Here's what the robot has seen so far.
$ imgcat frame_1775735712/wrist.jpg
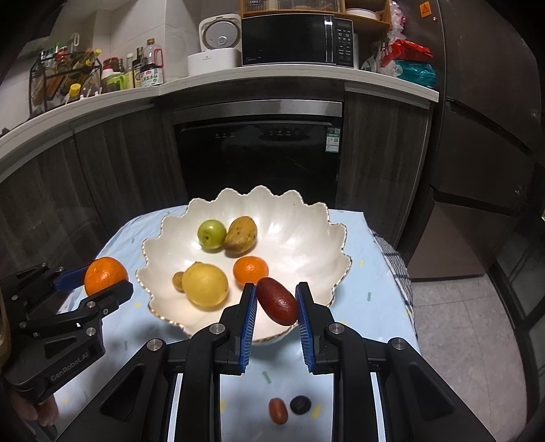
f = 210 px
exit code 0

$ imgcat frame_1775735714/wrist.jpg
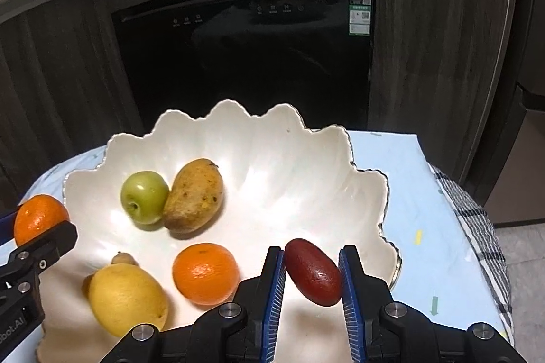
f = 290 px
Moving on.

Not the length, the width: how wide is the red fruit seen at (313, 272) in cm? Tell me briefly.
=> I'd say 1.7 centimeters.
